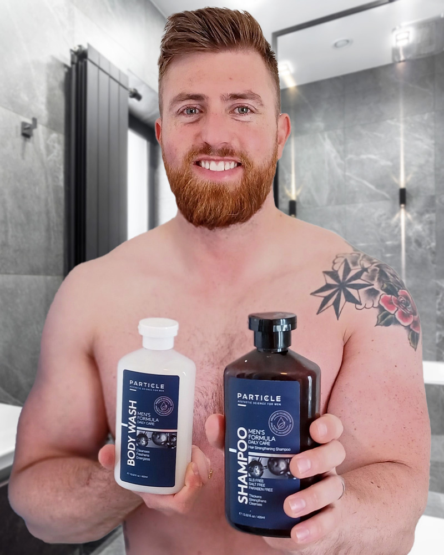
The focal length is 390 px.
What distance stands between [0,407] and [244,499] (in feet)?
2.43

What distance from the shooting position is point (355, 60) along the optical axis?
1309 mm

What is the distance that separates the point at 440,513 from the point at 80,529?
2.99ft

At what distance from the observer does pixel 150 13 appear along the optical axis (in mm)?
879

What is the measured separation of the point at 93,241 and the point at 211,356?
68cm

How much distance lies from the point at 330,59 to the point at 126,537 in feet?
4.69

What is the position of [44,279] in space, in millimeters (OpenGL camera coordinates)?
(-475, -7, -1046)

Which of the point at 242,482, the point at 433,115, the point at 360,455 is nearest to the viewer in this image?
the point at 242,482

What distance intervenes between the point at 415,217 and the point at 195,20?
42.6 inches

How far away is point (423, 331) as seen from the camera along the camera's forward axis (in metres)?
1.29

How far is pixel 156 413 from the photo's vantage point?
0.44 metres

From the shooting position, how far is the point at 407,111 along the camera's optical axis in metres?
1.37

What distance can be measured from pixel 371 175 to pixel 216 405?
3.74 ft

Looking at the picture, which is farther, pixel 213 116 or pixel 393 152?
pixel 393 152

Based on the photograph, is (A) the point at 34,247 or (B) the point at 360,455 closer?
(B) the point at 360,455

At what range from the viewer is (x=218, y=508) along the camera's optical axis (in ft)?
1.89

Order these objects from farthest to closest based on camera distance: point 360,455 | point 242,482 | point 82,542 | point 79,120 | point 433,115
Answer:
point 433,115 > point 79,120 > point 82,542 > point 360,455 > point 242,482

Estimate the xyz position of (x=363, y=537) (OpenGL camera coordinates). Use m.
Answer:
(0.17, -0.32, -0.48)

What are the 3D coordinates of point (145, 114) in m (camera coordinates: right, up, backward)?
(-0.21, 0.45, -1.08)

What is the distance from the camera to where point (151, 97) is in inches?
38.3

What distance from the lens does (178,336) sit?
2.04 feet

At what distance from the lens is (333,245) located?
685 mm

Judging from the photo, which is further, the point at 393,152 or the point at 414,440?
the point at 393,152
